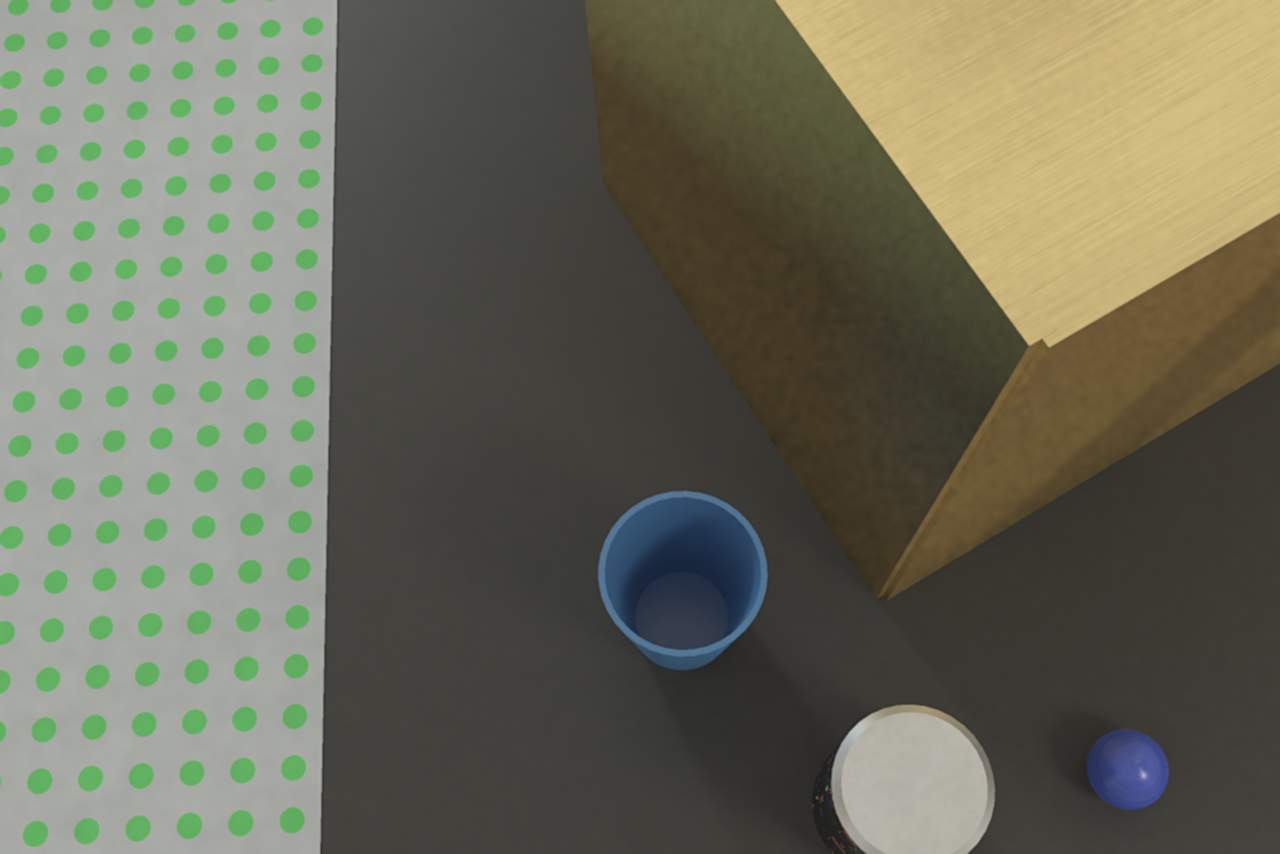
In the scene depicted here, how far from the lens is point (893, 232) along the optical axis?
20.10 inches

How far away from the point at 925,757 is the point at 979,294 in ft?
0.914

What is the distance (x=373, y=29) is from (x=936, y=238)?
0.558m

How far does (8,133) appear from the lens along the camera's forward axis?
1.938 metres

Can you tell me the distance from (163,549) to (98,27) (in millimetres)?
743

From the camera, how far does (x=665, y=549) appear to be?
775 mm

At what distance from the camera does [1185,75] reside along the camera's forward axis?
0.488m

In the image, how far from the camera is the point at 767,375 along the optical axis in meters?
0.770

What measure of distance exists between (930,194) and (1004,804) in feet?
1.356

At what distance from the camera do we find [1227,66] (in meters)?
0.488

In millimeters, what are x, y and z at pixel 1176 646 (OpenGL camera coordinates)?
(289, -118, -795)

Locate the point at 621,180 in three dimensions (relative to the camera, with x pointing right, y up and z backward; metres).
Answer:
(-0.011, 0.141, -0.844)

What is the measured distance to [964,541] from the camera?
30.21 inches

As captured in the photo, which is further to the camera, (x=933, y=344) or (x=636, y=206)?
(x=636, y=206)

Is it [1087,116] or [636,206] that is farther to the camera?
[636,206]

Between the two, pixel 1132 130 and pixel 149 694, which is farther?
pixel 149 694

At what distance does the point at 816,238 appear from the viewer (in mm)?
588
